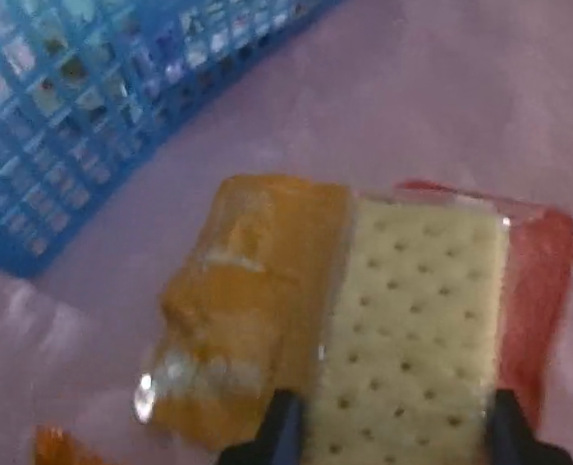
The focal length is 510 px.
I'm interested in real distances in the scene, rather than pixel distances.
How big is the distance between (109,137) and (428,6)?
0.508 feet

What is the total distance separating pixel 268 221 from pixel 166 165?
0.058 meters

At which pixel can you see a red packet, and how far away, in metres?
(543, 290), 0.132 metres

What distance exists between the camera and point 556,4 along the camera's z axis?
20.5 centimetres

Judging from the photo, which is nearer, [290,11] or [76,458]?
[76,458]

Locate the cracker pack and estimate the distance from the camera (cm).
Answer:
[406, 348], 10.9 cm

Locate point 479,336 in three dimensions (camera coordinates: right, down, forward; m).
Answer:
(0.044, 0.024, 0.108)

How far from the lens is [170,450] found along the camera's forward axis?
0.136 metres

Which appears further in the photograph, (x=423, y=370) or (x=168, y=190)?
(x=168, y=190)

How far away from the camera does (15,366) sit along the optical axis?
165 mm

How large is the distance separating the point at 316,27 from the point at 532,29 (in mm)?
100

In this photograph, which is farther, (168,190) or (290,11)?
(290,11)

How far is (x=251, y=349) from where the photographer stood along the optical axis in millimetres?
143

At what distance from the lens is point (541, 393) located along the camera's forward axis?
118 mm

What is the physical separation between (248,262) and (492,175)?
0.283 feet

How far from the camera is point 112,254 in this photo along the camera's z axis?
0.179 meters

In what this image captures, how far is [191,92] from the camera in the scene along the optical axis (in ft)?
0.665

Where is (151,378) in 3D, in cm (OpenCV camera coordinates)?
(-4.3, 4.4, 14.7)

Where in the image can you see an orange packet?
(243,305)

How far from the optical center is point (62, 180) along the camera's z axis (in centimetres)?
17.4
